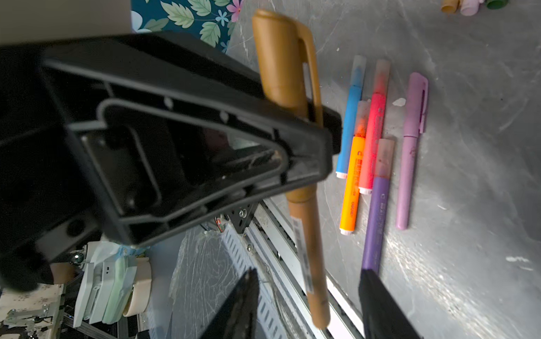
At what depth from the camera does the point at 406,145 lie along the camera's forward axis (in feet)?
0.654

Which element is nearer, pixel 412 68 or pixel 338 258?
pixel 412 68

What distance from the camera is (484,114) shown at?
16.2 centimetres

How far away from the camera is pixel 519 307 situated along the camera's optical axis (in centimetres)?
14.2

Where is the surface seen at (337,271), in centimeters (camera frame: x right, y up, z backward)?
(7.5, -10.4, -26.0)

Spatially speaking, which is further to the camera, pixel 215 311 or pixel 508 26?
pixel 215 311

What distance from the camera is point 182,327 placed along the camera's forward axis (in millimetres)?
534

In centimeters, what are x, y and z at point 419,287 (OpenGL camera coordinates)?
(12.7, -9.4, -19.3)

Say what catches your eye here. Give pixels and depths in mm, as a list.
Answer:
- lilac pen (411, 151): 196 mm
- ochre cap (279, 60): 67 mm
- ochre pen (306, 234): 94 mm

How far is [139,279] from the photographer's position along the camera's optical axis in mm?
710

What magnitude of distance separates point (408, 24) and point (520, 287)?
23.1 cm

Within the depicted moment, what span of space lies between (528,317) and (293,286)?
22.3 cm

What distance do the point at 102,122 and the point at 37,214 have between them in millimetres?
39

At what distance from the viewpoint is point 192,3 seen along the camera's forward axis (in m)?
0.578

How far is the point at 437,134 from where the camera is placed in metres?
0.188

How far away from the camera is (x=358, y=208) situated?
0.807 feet

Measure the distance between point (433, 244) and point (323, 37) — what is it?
275 millimetres

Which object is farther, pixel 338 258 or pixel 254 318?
pixel 338 258
